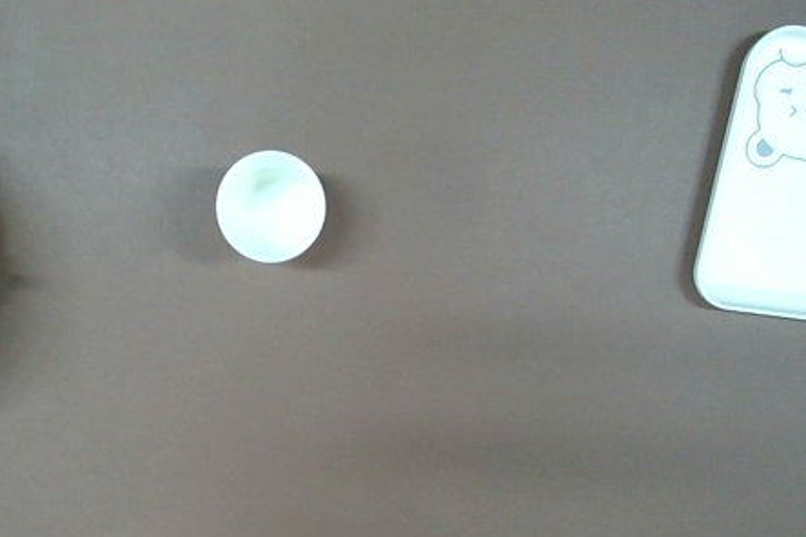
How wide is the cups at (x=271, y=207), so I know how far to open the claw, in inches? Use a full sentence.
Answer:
The real-world width of the cups at (x=271, y=207) is close to 3.0in.
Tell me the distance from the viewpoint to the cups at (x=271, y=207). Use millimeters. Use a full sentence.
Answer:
Measured from the camera, the cups at (x=271, y=207) is 507mm away.
